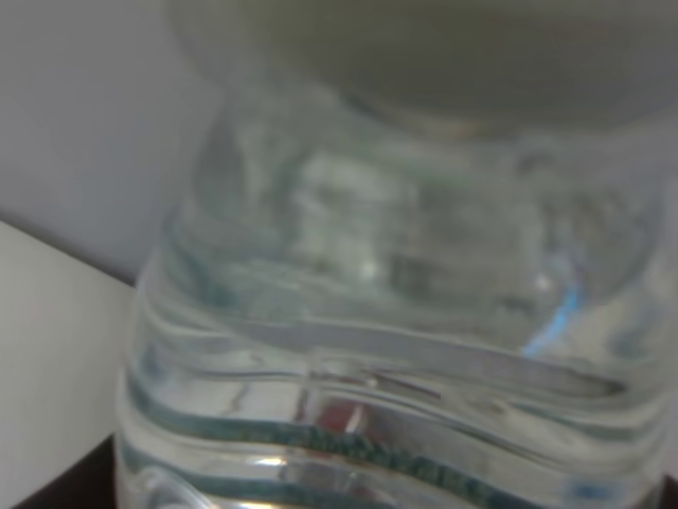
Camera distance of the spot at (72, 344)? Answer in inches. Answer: Estimated at 15.3 in.
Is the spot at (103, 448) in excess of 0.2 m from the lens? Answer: no
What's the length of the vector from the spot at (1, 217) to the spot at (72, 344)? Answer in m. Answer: Roughly 0.118 m in a straight line.
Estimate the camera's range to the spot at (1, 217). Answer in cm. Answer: The spot at (1, 217) sits about 44.2 cm away.
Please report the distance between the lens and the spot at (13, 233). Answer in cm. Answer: Looks like 43.3 cm.
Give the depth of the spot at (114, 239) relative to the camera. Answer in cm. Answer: Its depth is about 41.2 cm.
